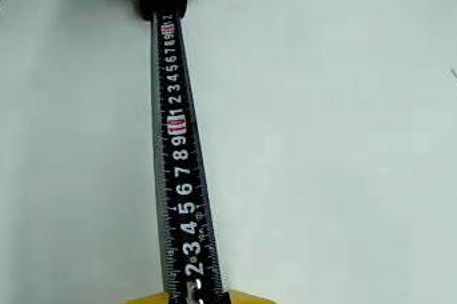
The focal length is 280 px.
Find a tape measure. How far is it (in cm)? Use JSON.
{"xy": [187, 239], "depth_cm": 12.9}
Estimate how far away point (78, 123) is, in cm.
17.6
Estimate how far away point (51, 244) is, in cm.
13.7
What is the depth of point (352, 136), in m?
0.17
